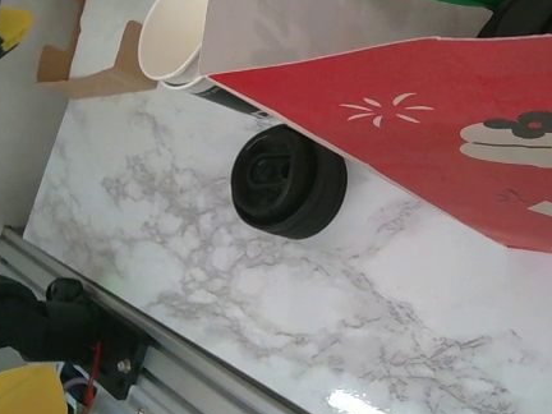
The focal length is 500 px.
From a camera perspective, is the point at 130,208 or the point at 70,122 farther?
the point at 70,122

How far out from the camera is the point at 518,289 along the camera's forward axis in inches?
11.83

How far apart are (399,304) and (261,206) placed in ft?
0.410

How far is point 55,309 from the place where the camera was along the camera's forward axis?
0.522 m

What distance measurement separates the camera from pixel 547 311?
0.943 feet

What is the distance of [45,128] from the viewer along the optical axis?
799 mm

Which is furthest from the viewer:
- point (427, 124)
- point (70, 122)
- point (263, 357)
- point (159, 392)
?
point (70, 122)

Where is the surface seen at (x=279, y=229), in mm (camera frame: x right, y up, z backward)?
(3, -17, -389)

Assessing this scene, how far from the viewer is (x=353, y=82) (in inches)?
3.91

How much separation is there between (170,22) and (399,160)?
0.300 m

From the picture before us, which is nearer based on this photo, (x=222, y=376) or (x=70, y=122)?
(x=222, y=376)

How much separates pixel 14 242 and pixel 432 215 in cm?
64.6

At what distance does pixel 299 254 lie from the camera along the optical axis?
416mm

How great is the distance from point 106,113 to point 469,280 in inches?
20.66

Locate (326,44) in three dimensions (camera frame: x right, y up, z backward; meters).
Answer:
(0.015, 0.049, -0.150)

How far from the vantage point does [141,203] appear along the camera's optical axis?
1.897 feet

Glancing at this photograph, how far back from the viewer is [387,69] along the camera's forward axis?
9.1 centimetres

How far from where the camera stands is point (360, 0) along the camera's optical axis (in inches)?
6.62

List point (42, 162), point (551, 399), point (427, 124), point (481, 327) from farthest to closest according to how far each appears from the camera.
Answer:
point (42, 162), point (481, 327), point (551, 399), point (427, 124)

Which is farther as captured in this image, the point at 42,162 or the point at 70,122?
the point at 42,162

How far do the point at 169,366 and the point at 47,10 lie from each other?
575mm

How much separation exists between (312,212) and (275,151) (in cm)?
5.6

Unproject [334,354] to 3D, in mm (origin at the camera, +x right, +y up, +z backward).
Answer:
(44, -110, -375)
